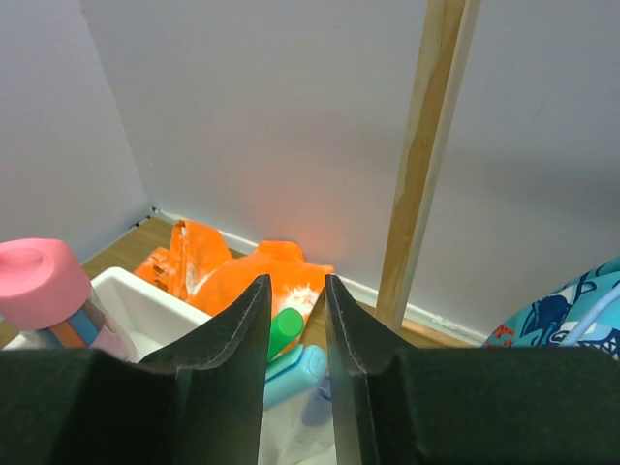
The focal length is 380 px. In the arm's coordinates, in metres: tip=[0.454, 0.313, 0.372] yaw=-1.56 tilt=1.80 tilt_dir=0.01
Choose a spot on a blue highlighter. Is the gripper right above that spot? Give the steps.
Blue highlighter: at (297, 370)
Spot straight below the gripper: (300, 376)
Gap right in the image ≈ -0.001 m
Gap up in the image ≈ 0.001 m
Image right, in the arm's axes = (cos(yaw), sin(yaw)) = (cos(-1.56), sin(-1.56)) = (0.011, -1.000)
Image up, in the arm's axes = (-sin(yaw), cos(yaw)) = (1.000, 0.011)
Move = gap right · image right + gap up · image up = -0.001 · (0.011, -1.000) + 0.001 · (1.000, 0.011) = (0.001, 0.001) m
Target = tip + move = (0.454, 0.313) + (0.001, 0.001) = (0.455, 0.314) m
Distance to move = √(0.001² + 0.001²) = 0.001 m
Lined up (within 0.02 m)? 0.001 < 0.02, so yes
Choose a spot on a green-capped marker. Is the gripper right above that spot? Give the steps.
Green-capped marker: at (287, 325)
Spot straight below the gripper: (300, 376)
Gap right in the image ≈ -0.007 m
Gap up in the image ≈ 0.022 m
Image right, in the arm's axes = (cos(yaw), sin(yaw)) = (cos(-1.56), sin(-1.56)) = (0.011, -1.000)
Image up, in the arm's axes = (-sin(yaw), cos(yaw)) = (1.000, 0.011)
Move = gap right · image right + gap up · image up = -0.007 · (0.011, -1.000) + 0.022 · (1.000, 0.011) = (0.022, 0.007) m
Target = tip + move = (0.454, 0.313) + (0.022, 0.007) = (0.476, 0.320) m
Distance to move = √(0.022² + 0.007²) = 0.023 m
Lined up (within 0.02 m)? 0.023 ≥ 0.02, so no
